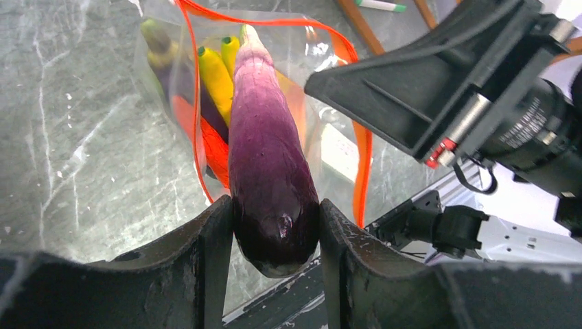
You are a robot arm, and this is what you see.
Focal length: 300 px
Tell me the distance between the camera and the surface at (x=138, y=199). Around 349 mm.
Work out how far the purple eggplant at (x=271, y=171) is from the camera's viewpoint. Around 134 mm.
The surface at (x=457, y=98) and the purple eggplant at (x=271, y=171): distance? Around 118 mm.
I want to know how far the surface at (x=569, y=127) is from the camera. Around 177 mm.
How much distance separates the camera from the surface at (x=376, y=209)? Around 559 mm.
Could you estimate how far the surface at (x=457, y=98) is from the camera? Around 169 mm.
In this picture, how far from the camera is the surface at (x=554, y=244)? Around 403 mm.
Please compute the straight-line distance between the surface at (x=376, y=209) and the surface at (x=554, y=244). Around 256 mm.
